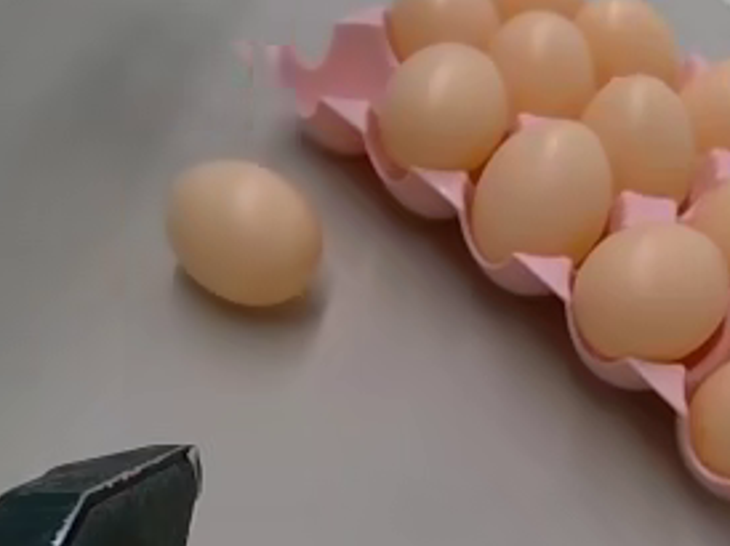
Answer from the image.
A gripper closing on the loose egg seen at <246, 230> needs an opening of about 4.2 cm.
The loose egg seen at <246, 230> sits 28.8 cm from the camera.
